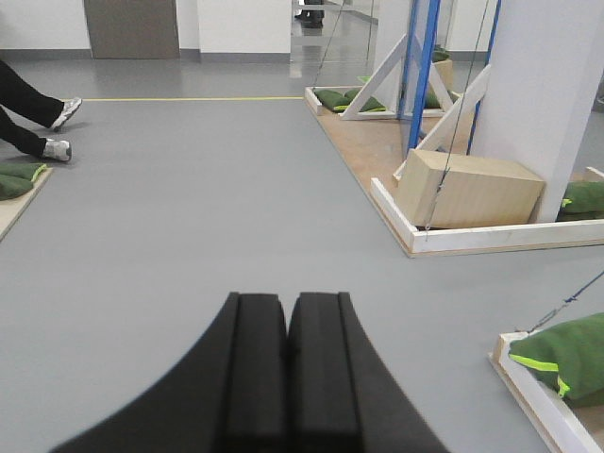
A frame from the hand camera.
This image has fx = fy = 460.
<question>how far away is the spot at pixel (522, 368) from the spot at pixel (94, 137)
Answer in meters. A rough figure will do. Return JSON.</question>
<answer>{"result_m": 2.55}</answer>
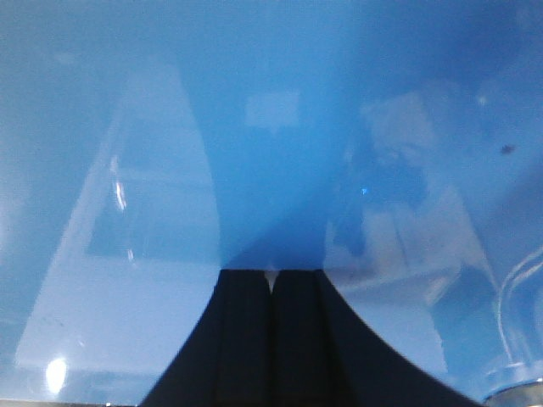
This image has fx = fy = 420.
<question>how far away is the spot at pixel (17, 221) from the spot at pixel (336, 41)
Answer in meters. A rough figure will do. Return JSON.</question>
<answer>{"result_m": 0.08}</answer>
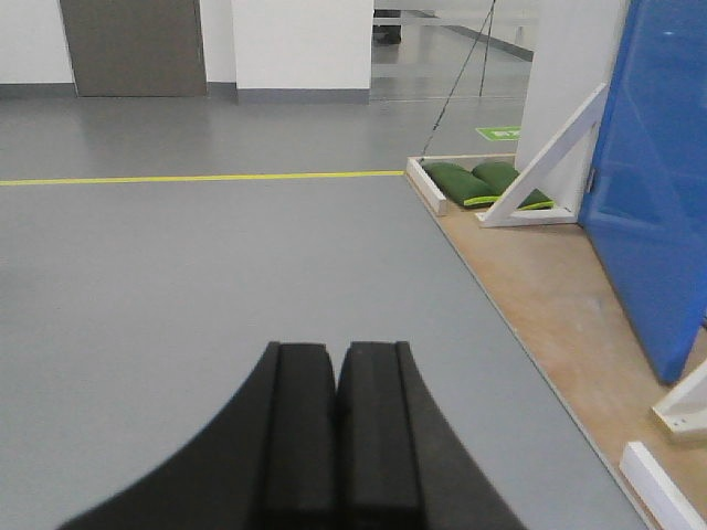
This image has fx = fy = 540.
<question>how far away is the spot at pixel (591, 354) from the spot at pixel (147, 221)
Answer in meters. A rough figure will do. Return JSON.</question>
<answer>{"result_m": 1.64}</answer>
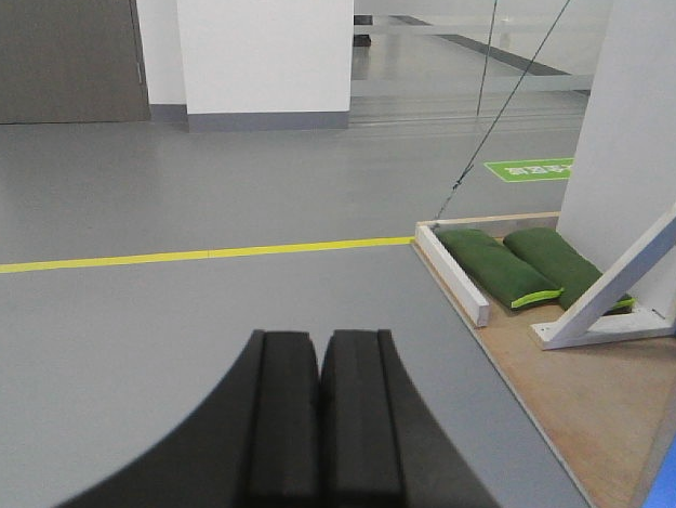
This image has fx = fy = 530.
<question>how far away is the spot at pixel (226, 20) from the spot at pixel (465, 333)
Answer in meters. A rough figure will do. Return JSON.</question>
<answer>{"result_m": 2.14}</answer>
